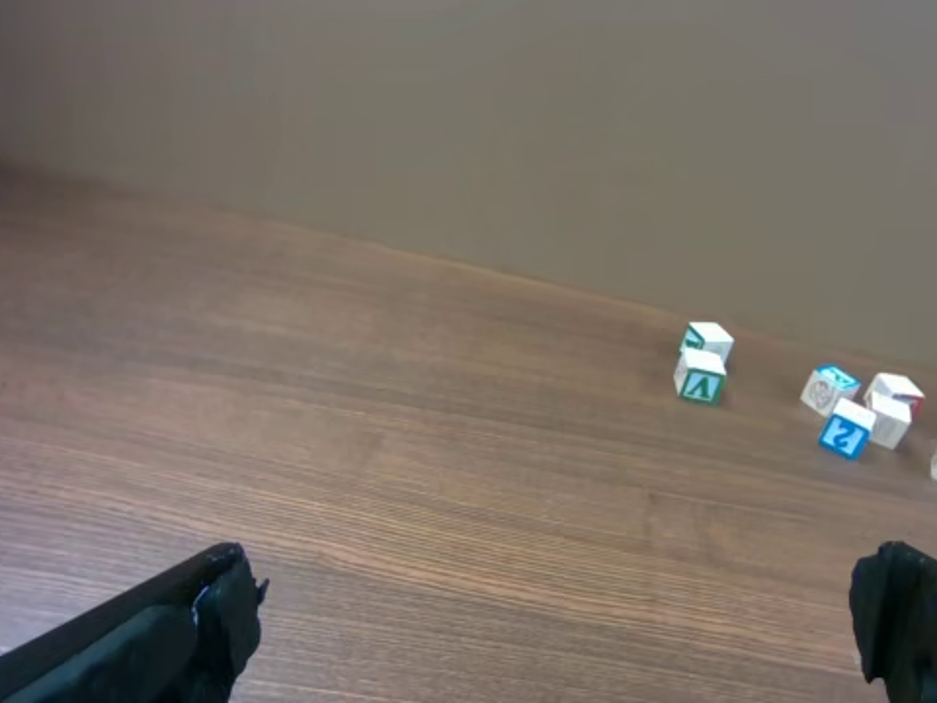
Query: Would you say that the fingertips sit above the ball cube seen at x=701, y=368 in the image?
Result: No
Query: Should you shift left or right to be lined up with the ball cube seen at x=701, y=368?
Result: Right
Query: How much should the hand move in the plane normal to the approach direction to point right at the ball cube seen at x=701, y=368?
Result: Right: 0.105m, down: 0.153m
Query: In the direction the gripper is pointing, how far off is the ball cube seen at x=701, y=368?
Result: 0.361m
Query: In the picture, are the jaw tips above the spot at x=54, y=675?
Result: Yes
